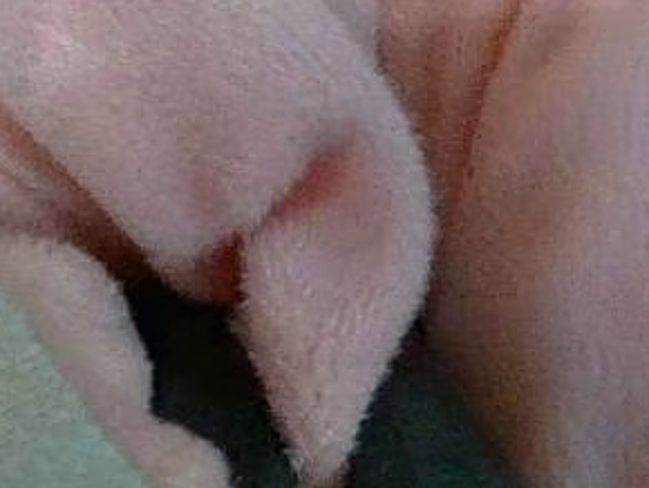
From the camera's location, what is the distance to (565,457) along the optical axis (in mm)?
74

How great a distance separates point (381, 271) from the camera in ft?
0.232

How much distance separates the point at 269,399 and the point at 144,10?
29mm

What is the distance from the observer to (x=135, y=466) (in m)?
0.060

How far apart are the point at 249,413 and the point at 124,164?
0.065 ft

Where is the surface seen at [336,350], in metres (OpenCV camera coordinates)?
(0.001, 0.008, 0.067)

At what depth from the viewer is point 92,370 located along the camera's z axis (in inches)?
2.43

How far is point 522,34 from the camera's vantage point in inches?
3.25

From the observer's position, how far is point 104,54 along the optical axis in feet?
0.207

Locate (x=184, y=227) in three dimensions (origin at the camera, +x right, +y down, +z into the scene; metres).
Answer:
(-0.010, -0.001, 0.067)

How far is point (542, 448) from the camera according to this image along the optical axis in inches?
2.88

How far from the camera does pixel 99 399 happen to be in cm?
6.1

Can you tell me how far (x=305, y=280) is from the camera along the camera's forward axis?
0.222 ft

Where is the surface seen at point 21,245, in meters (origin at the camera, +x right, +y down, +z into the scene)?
(-0.023, 0.000, 0.067)

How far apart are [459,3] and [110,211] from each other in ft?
0.124
